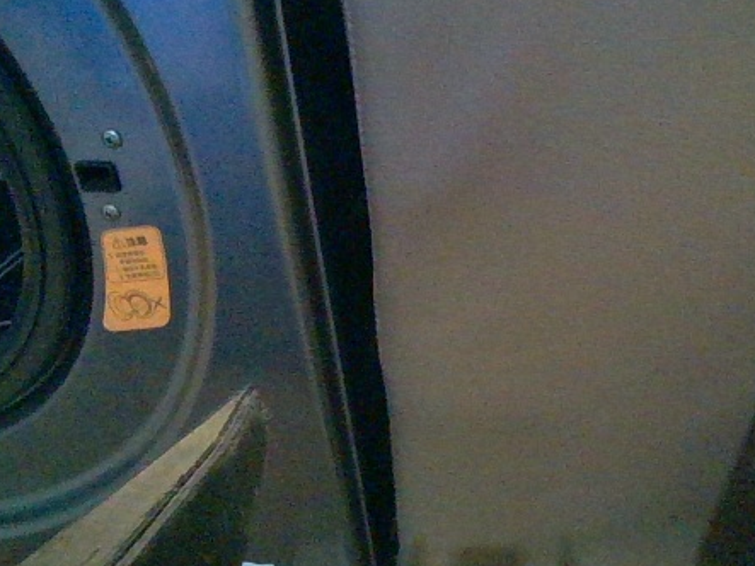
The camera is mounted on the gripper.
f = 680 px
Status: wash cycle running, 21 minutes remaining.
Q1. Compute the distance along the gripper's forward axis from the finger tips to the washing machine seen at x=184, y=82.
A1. Around 8.1 inches

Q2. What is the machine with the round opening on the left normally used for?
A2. It is normally used for washing clothes.

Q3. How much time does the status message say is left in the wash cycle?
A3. 21 minutes

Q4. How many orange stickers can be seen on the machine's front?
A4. One

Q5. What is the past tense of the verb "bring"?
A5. Brought

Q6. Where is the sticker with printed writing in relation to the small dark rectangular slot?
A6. The sticker is below the small dark slot.

